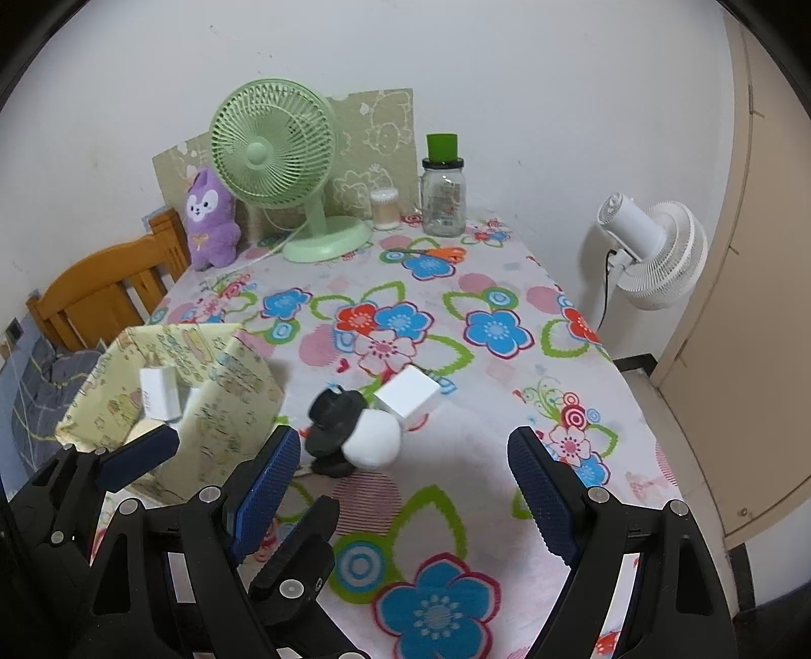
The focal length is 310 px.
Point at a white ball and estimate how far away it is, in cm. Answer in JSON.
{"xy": [372, 438], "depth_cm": 23.1}
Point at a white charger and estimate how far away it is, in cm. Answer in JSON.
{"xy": [159, 396], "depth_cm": 25.2}
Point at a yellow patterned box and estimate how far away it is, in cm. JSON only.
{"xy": [237, 400], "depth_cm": 21.9}
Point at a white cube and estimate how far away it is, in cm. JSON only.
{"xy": [408, 396], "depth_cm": 26.2}
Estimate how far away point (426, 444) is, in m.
0.252
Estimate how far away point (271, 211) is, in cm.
60.0
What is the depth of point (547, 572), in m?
0.161
